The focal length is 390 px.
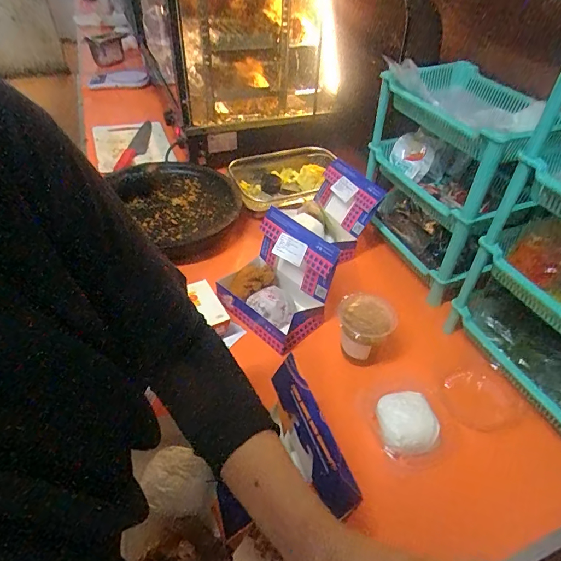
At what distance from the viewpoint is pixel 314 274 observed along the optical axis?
66.5cm

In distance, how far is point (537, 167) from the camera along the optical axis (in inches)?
19.02

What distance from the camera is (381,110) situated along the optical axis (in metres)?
0.84

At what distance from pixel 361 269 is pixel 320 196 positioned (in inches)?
8.72

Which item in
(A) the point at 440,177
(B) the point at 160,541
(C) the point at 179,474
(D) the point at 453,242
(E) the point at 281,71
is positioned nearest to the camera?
(B) the point at 160,541

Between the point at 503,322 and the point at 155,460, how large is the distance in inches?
22.70

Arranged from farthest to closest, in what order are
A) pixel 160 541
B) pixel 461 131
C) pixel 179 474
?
pixel 461 131, pixel 179 474, pixel 160 541

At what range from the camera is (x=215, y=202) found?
935 millimetres

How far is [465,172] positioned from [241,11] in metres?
0.71

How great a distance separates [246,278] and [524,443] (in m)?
0.50

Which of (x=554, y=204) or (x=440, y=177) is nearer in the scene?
(x=554, y=204)

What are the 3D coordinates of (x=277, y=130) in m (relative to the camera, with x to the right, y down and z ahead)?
(-0.008, -0.413, 1.089)

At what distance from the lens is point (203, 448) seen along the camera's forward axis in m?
0.34

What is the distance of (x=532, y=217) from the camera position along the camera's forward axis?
60.5 cm

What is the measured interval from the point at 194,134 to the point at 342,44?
449 mm

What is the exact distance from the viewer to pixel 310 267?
0.66 metres

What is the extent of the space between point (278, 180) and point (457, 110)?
468 millimetres

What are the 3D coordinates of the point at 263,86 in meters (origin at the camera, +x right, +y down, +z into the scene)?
(-0.047, -0.529, 1.073)

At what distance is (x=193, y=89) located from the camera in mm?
1014

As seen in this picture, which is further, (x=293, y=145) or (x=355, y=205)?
(x=293, y=145)

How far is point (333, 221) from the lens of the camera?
872 millimetres

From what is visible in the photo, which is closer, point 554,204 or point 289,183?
point 554,204

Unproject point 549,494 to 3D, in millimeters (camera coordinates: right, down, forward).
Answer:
(360, 287, 528)
